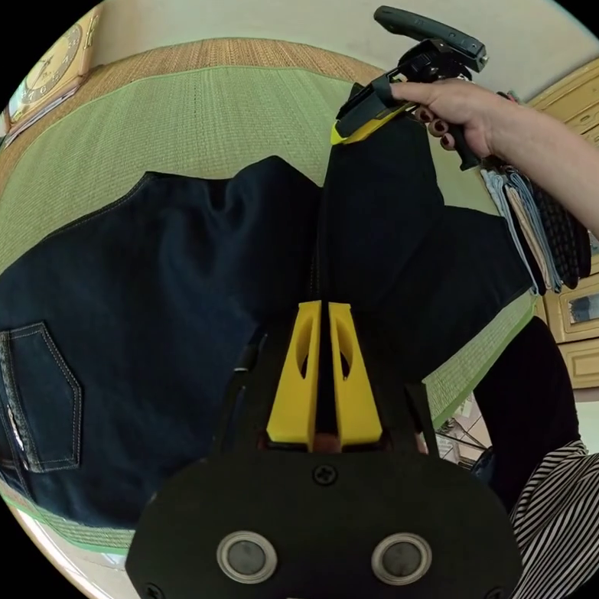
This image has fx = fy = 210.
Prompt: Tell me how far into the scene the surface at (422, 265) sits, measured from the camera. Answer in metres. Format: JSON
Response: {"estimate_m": 0.298}

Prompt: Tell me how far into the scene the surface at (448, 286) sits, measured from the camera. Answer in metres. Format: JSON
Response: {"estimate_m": 0.300}

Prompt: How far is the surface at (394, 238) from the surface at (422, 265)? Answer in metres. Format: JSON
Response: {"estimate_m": 0.066}

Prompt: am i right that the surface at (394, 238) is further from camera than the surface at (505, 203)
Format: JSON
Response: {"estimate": false}

